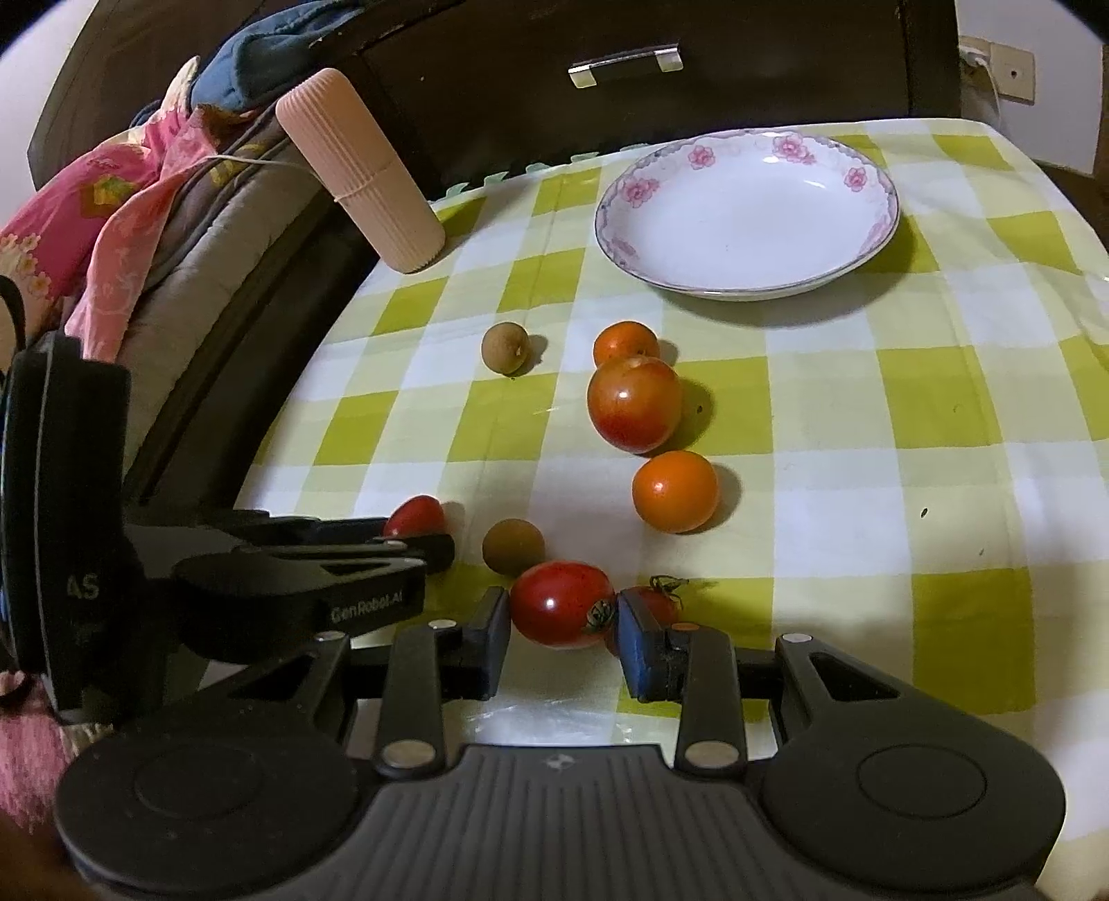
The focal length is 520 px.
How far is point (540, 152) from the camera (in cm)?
40.6
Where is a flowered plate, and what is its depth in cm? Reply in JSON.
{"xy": [745, 214], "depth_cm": 27.9}
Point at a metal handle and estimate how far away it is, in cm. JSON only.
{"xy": [614, 67], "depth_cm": 30.2}
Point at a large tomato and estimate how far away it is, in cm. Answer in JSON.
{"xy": [563, 601], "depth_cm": 13.4}
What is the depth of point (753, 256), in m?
0.260
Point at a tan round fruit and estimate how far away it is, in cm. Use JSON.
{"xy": [513, 545], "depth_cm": 21.4}
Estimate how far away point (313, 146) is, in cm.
27.9
